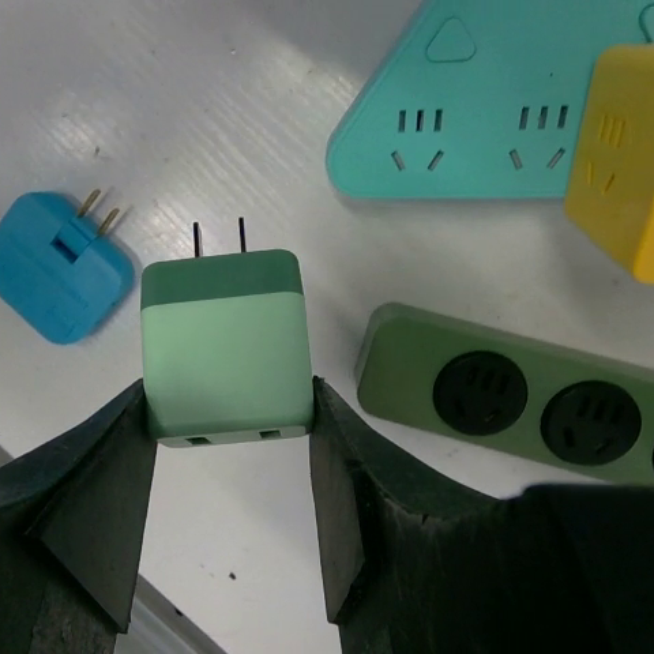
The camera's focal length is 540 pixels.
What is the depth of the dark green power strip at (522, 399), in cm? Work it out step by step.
Real span ≈ 4.8 cm
Edges: (509, 452), (538, 341)
Span in the image = sqrt((538 - 509)^2 + (452 - 341)^2) = 115 px
Depth = focal length * real span / span in the image = 540 * 4.8 / 115 = 22.5 cm
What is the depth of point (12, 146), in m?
0.257
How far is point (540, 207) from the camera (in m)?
0.224
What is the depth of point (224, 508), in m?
0.288
